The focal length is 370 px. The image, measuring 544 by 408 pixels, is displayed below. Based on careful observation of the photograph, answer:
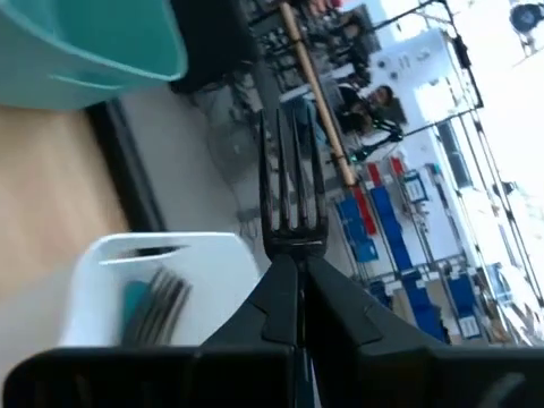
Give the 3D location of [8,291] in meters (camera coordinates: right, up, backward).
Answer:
(-0.120, -0.040, -0.165)

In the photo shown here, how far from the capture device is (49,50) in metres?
0.134

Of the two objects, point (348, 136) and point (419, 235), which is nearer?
point (348, 136)

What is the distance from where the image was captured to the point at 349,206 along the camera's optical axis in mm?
5099

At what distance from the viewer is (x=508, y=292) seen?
4544mm

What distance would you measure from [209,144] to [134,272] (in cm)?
233.2

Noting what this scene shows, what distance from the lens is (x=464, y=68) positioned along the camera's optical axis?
3.255m

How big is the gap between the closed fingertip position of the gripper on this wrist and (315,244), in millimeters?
9

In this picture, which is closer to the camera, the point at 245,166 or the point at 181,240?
the point at 181,240

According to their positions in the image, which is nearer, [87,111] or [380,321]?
[380,321]

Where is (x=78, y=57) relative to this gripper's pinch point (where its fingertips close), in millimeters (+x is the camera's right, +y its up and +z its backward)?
(-87, 78, -36)

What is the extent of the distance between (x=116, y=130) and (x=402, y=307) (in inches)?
214.05

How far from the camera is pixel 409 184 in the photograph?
15.566 feet

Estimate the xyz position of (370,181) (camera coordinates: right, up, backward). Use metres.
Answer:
(1.301, 0.293, -4.890)

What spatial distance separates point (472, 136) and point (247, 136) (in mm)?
2680

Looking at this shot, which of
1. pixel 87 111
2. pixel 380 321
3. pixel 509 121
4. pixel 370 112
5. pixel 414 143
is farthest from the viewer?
pixel 414 143

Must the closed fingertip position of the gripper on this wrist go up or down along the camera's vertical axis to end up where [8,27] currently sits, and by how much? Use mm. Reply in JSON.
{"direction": "up", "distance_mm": 78}

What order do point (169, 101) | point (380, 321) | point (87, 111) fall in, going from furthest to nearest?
point (169, 101), point (87, 111), point (380, 321)

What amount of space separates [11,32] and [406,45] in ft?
14.678

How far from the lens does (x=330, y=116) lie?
2.354m

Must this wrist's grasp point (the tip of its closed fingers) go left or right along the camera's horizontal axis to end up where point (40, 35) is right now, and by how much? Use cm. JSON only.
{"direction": "left", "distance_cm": 9.0}

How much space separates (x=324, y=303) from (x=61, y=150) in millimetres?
207

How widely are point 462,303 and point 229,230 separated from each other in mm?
3926

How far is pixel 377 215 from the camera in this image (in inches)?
194.79

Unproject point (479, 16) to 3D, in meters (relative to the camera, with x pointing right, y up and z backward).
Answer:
(2.047, 1.847, -3.606)

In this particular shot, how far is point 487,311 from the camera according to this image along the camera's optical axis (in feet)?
15.656

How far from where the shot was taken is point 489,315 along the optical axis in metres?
4.779
